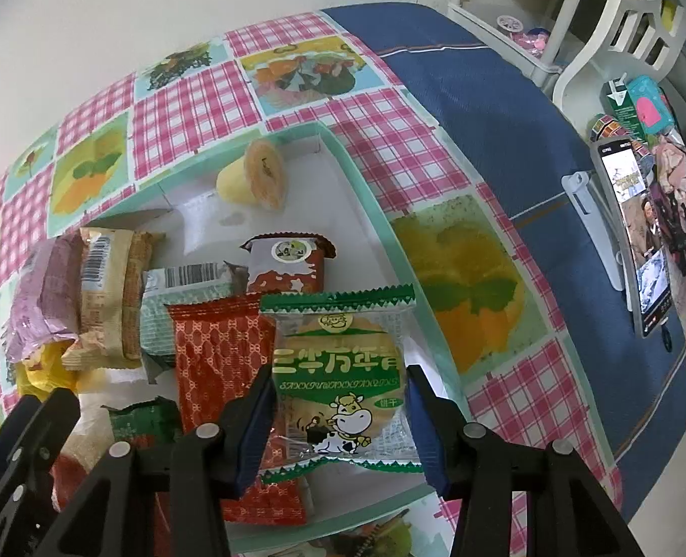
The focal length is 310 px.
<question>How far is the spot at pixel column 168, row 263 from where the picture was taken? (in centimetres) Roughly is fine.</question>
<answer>19 centimetres.</answer>
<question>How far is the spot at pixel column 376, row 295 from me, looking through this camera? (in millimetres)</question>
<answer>Depth: 129 millimetres.</answer>
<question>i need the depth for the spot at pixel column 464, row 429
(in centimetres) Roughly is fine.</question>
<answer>7 centimetres.</answer>
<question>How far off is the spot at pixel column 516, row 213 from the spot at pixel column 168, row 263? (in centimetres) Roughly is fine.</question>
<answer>I get 26 centimetres.</answer>
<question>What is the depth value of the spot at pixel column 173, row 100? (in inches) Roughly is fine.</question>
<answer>10 inches from the camera.</answer>
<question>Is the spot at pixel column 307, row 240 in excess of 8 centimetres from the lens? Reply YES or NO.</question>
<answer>YES.</answer>
